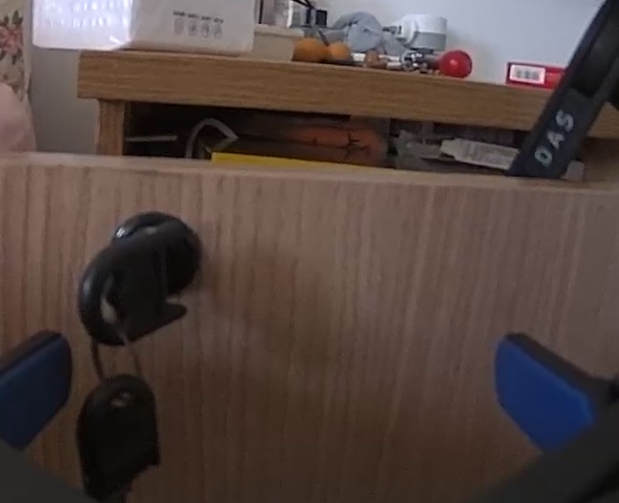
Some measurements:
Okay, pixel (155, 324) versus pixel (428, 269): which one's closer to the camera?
Pixel (155, 324) is closer to the camera.
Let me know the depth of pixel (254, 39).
Close to 50.5 cm.
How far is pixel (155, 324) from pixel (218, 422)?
My estimate is 4.8 cm.
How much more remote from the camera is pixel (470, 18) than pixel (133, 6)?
47.9 cm farther.
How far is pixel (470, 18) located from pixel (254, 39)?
About 43.3 cm, straight-line.
